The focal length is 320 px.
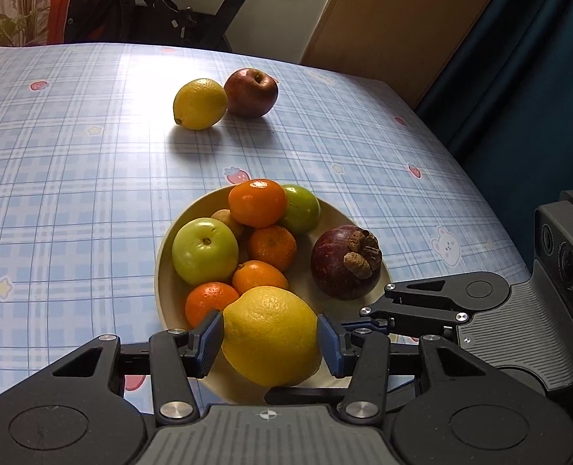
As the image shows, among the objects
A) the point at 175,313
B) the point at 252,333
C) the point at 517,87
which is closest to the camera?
the point at 252,333

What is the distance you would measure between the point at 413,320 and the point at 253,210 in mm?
136

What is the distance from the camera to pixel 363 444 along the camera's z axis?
0.048m

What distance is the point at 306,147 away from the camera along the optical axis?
385mm

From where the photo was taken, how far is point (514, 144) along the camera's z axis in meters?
0.501

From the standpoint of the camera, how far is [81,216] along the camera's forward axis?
218 mm

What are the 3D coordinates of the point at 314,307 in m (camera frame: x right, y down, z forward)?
(0.023, 0.060, 0.250)

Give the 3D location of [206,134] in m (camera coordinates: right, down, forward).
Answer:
(-0.088, -0.109, 0.330)

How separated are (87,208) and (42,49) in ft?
1.243

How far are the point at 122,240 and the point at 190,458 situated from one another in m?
0.215

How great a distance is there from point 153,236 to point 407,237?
0.282 m

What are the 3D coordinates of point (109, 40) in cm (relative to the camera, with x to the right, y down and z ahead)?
(-65.0, -73.5, 88.4)

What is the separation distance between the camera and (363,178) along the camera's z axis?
1.288 feet

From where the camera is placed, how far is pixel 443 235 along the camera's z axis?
39.8 cm

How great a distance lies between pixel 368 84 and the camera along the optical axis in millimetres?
638

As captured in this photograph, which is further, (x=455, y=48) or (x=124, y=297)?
(x=455, y=48)

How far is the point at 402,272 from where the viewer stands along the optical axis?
323mm

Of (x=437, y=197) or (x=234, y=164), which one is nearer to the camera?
(x=234, y=164)

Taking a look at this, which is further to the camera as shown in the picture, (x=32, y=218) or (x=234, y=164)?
(x=234, y=164)

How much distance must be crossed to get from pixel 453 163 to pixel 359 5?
15.95 inches

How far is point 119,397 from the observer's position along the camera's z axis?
56 mm

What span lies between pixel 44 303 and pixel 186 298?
0.350ft

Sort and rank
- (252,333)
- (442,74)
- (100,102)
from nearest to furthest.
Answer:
1. (252,333)
2. (100,102)
3. (442,74)
